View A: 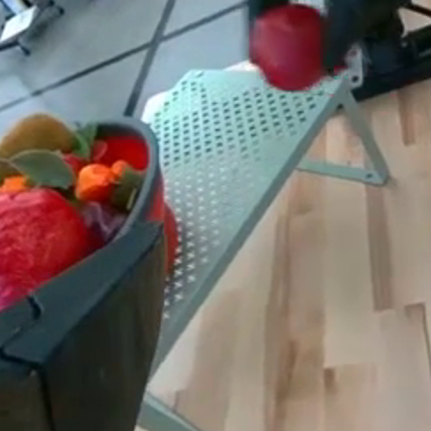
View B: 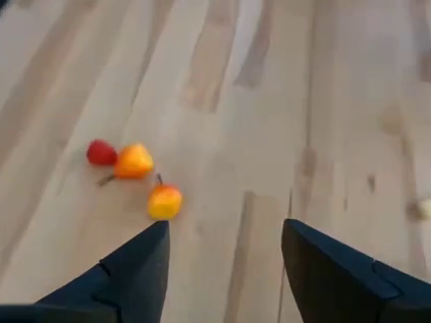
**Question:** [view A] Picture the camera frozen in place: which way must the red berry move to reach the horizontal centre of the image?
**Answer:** left

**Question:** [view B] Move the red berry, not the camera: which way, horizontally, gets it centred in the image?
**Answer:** right

